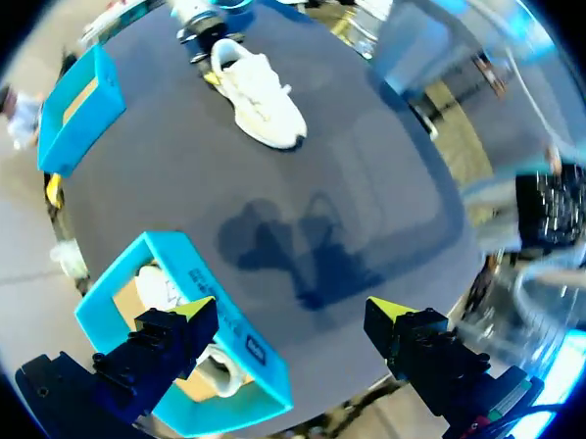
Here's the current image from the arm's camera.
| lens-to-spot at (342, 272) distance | 0.408 metres |
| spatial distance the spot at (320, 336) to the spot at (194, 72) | 0.716 metres |
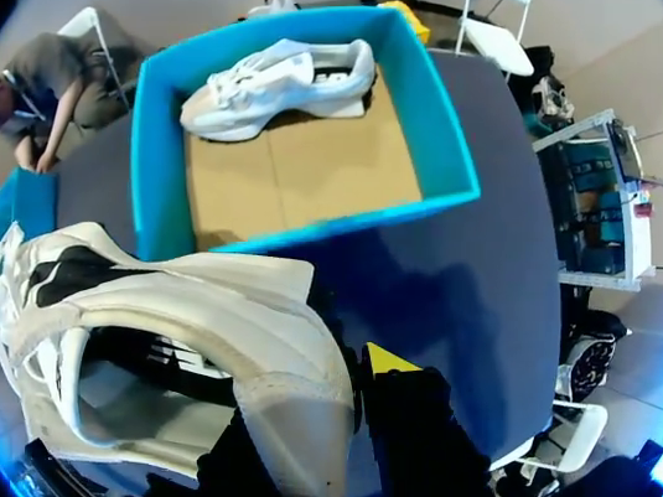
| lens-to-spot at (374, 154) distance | 0.378 metres |
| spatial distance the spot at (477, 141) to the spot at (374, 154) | 0.209 metres |
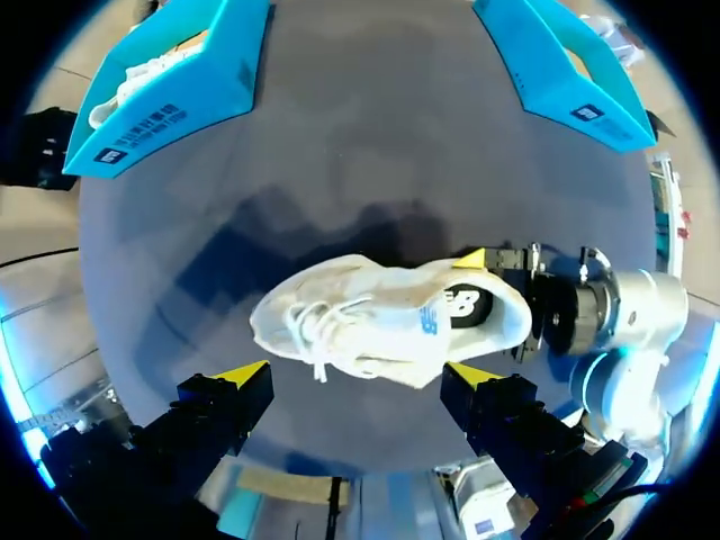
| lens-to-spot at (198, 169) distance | 0.257 metres |
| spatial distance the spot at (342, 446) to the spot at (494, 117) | 0.568 metres |
